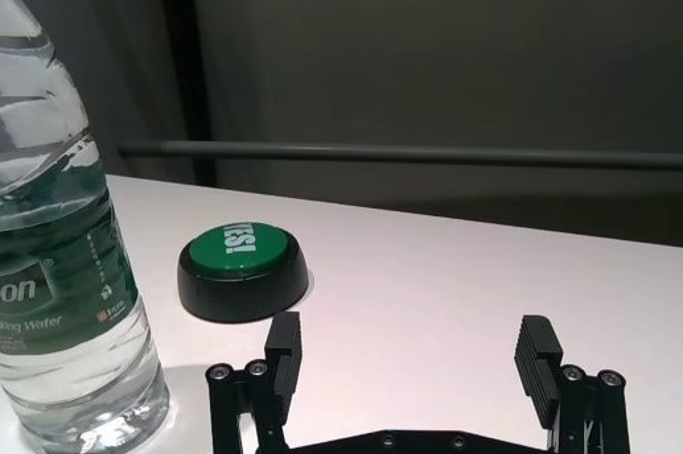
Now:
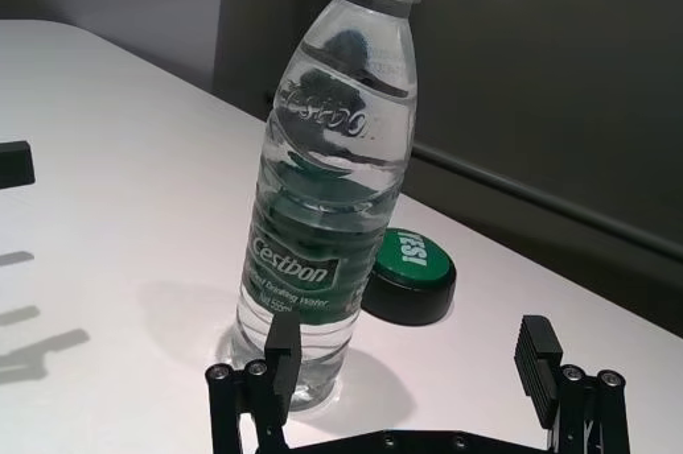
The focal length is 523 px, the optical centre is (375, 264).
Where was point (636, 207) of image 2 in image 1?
[527, 134]
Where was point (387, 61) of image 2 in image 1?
out of view
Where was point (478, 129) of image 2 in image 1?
[351, 112]
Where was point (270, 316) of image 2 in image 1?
[8, 358]
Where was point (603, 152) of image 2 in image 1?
[475, 92]
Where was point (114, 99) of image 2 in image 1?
out of view
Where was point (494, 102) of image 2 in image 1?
[354, 80]
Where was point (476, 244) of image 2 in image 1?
[338, 215]
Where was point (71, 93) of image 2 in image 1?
out of view
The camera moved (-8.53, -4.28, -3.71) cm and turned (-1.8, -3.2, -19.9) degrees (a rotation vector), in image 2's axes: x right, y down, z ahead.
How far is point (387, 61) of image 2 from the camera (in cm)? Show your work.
Same point in image 1: out of view, so can't triangulate
Depth by eye ≈ 19.3 cm
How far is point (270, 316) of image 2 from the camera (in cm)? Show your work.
Same point in image 1: (8, 358)
Lens distortion: small
Corrected for the turn = (8, 358) rotated by (1.8, 3.2, 19.9) degrees = (43, 218)
Shift in x = 43 − 270 = -227 px
Pixels from centre = 43 − 375 = -332 px
Depth = (focal length × move right − pixels from centre × move ahead) / shift = (523 × (-8.53) − (-332) × (-3.71)) / (-227) = (-4461.19 − 1231.72) / (-227) = -5692.91 / (-227) = 25.1 cm
